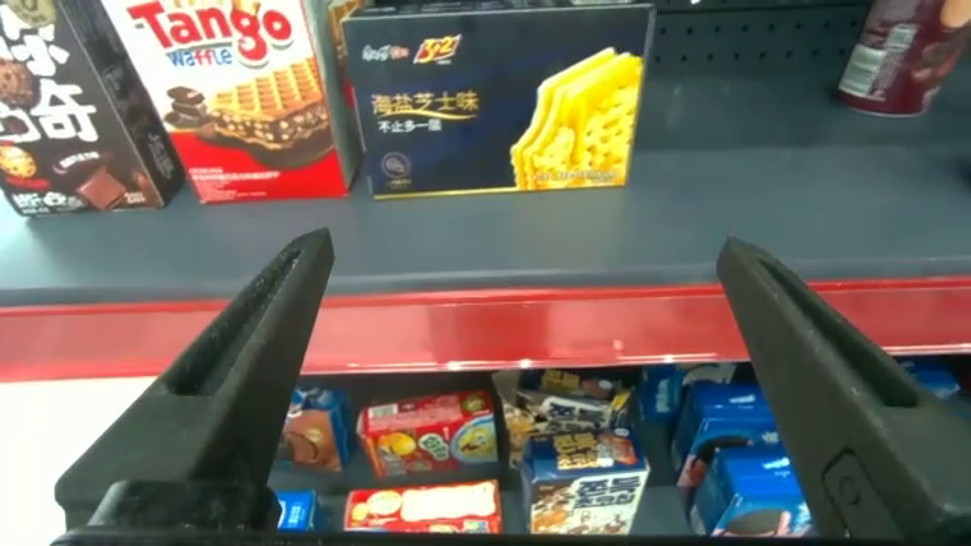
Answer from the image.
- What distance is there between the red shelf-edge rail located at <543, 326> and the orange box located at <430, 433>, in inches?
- I get 13.1 in.
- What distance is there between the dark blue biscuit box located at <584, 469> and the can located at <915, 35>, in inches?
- I get 15.5 in.
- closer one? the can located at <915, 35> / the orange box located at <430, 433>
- Going with the can.
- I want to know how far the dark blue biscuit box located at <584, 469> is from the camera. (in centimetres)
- It's 40.4 cm away.
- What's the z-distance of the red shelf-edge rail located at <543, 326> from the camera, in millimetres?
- About 230 mm from the camera.
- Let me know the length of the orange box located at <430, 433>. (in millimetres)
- It's 140 mm long.
